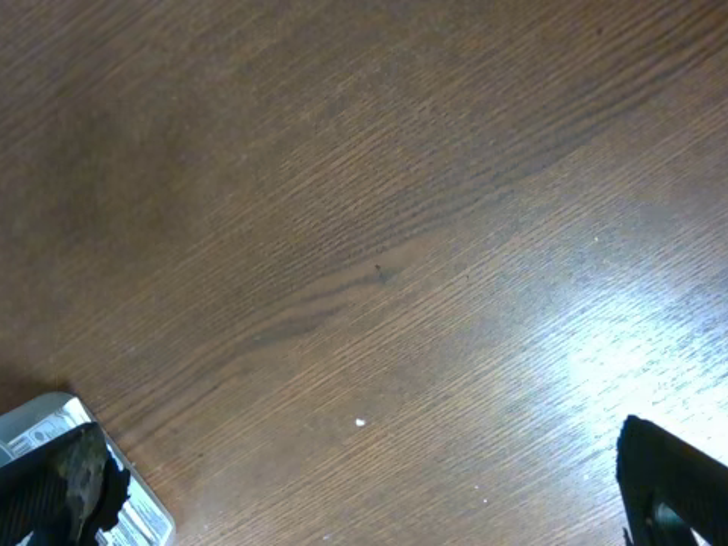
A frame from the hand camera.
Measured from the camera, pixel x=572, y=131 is 0.259 m away.
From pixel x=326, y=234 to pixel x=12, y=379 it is 0.194 m.
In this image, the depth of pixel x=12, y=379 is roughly 0.265 m.
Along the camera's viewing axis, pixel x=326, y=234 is 0.261 m out.
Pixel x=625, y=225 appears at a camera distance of 0.267 m.
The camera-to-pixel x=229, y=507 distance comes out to 0.279 m.
